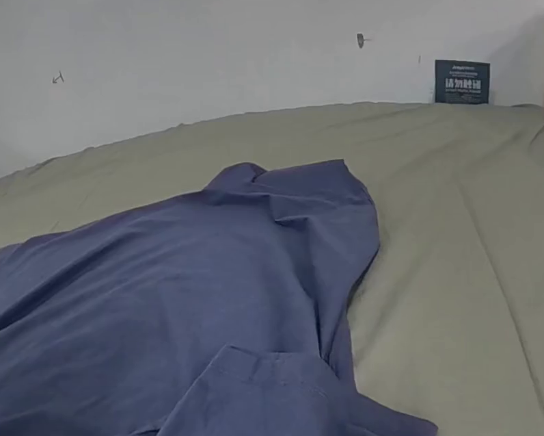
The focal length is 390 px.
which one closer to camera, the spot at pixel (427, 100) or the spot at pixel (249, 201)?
spot at pixel (249, 201)
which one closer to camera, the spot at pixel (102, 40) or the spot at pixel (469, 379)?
spot at pixel (469, 379)
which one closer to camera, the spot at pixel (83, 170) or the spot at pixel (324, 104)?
spot at pixel (83, 170)
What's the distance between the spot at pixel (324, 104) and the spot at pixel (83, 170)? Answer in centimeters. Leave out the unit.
72.2
